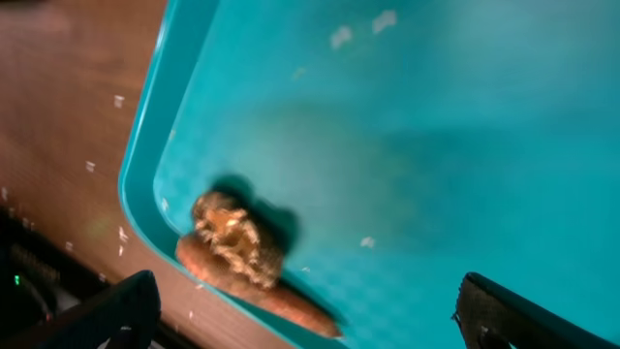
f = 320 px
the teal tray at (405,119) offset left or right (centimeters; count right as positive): 5
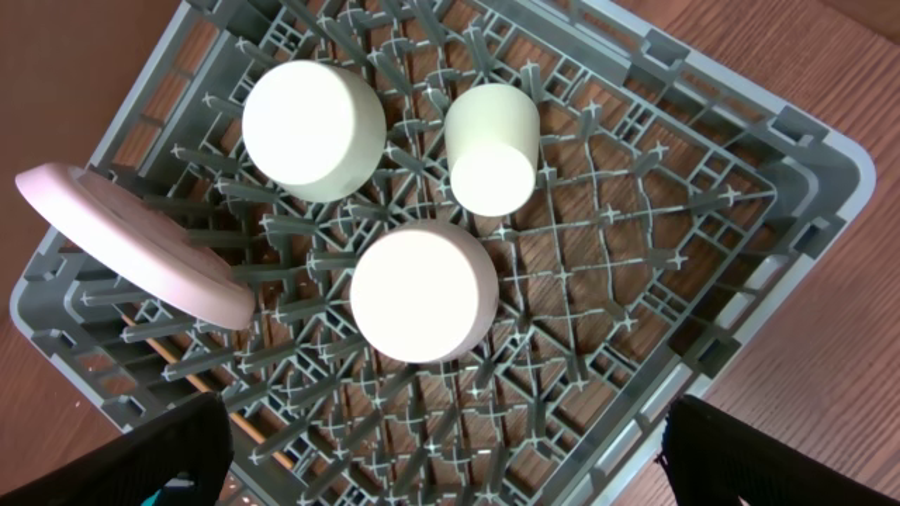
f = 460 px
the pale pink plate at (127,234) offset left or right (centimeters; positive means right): -20
